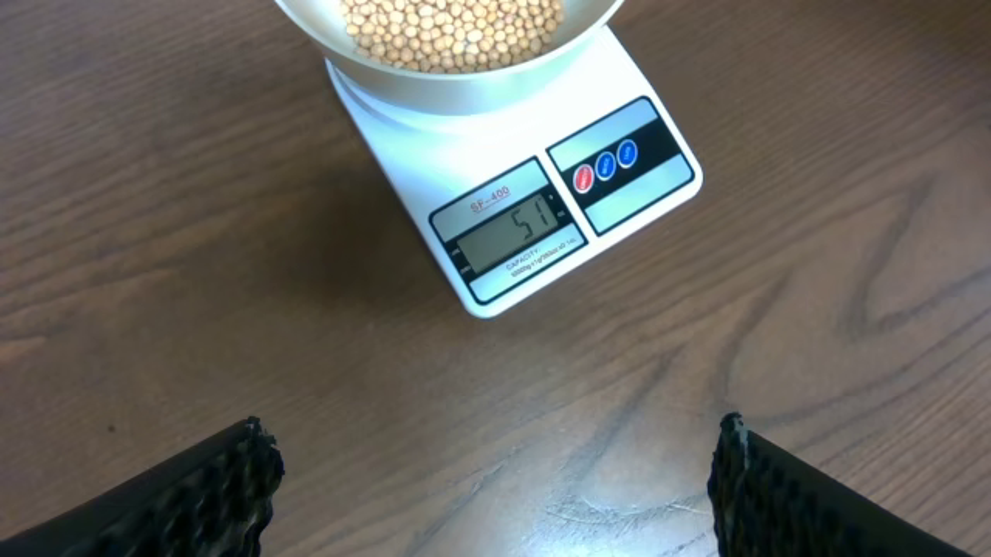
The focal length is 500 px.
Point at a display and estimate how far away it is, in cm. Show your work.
Pixel: (528, 222)
Edge pixels: (466, 257), (550, 209)
Apparent size = √((550 - 466)² + (257 - 209)²) = 97 px
True size ≈ 5.2 cm
Distance from the camera = focal length · true size / apparent size = 500 · 5.2 / 97 = 26.8 cm
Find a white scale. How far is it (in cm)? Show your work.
Pixel: (531, 180)
Edge pixels: (400, 197), (631, 58)
Apparent size = √((631 - 400)² + (197 - 58)²) = 270 px
True size ≈ 15.2 cm
Distance from the camera = focal length · true size / apparent size = 500 · 15.2 / 270 = 28.1 cm
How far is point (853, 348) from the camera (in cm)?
28.4
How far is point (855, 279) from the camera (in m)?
0.292
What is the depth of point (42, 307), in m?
0.264
